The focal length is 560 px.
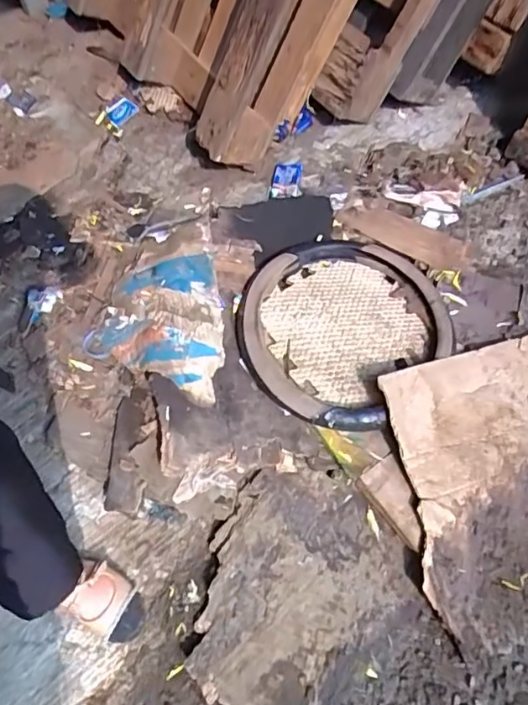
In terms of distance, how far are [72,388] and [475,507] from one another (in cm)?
70.7

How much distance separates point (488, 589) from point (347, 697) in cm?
25.9

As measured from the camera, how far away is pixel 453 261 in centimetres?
116.8

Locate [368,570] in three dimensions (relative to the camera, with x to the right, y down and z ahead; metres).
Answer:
(0.160, 0.331, 0.860)

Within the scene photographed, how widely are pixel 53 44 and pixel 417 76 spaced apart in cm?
102.6

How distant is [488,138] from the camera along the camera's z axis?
1373mm

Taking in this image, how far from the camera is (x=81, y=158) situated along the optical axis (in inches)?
50.71

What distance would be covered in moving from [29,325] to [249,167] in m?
0.59

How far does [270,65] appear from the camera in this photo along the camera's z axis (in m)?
1.17

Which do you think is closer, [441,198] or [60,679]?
[60,679]

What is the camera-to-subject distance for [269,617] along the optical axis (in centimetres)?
82.9

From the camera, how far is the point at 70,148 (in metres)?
1.30

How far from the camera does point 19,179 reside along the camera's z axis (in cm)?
127.1

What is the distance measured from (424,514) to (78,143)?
1.10m

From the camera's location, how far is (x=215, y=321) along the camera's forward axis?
99.0 cm

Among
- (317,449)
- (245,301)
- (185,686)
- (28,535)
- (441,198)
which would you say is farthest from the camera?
(441,198)

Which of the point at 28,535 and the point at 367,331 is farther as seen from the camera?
the point at 367,331

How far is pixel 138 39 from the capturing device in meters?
1.39

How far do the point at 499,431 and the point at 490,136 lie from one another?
808mm

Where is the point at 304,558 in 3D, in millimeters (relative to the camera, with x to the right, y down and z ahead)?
(62, 318, 870)

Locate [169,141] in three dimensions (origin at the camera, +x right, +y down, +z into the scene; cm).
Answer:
(-22.8, -50.7, 132.2)

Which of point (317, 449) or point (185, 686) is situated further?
point (317, 449)

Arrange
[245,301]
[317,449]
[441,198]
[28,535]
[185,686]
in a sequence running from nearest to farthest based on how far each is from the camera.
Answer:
1. [28,535]
2. [185,686]
3. [317,449]
4. [245,301]
5. [441,198]
